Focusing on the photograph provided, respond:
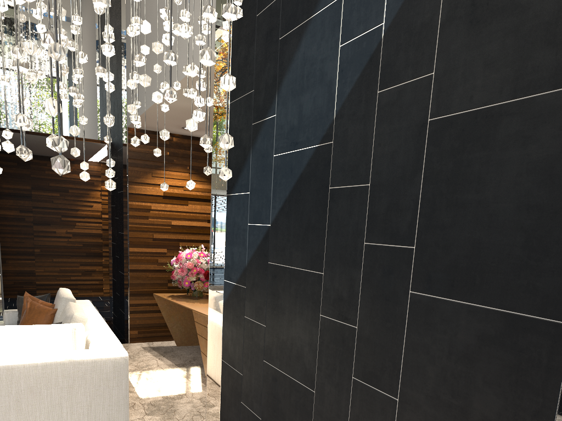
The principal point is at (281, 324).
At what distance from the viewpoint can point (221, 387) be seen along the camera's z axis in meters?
3.33

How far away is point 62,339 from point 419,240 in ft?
9.41

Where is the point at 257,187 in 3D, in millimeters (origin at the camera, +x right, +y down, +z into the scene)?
(-135, -771, 2675)

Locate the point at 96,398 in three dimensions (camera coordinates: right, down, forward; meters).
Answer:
(-1.36, 0.55, 3.50)

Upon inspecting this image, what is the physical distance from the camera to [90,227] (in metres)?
9.89

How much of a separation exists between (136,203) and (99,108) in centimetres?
195

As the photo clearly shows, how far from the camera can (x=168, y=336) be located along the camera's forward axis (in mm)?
6697

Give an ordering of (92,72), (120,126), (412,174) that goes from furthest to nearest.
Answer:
(92,72) > (120,126) > (412,174)

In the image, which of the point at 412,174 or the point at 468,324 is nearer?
the point at 468,324

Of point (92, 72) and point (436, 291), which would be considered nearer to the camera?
point (436, 291)

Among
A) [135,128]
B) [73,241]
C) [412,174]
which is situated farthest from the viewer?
[73,241]

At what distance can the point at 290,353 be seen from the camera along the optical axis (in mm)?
2419

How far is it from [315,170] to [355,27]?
564 mm

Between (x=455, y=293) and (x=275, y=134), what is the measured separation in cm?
145

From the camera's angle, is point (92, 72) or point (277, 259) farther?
point (92, 72)

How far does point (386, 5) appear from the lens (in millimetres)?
1676

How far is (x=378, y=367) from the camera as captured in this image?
180 cm

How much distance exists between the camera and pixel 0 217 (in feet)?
29.9

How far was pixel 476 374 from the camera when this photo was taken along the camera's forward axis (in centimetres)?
140

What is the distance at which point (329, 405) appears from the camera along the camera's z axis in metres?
2.12

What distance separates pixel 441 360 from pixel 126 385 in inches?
106

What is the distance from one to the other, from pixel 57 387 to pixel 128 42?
4400 mm

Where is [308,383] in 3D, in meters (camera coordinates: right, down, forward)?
(0.13, 0.28, 2.27)
